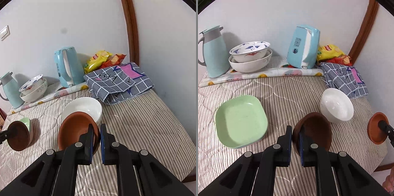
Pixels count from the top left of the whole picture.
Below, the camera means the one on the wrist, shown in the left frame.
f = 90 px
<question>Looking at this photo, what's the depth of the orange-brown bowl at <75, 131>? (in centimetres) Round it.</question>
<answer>13 centimetres.</answer>
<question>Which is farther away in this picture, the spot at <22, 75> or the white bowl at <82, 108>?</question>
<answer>The spot at <22, 75>.</answer>
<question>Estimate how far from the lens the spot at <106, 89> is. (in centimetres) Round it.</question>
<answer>32 centimetres.</answer>
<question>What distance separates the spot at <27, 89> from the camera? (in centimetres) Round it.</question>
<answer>37 centimetres.</answer>
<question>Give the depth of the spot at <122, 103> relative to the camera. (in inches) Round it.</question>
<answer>13 inches.</answer>
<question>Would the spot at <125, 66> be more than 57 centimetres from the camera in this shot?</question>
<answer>Nope.</answer>
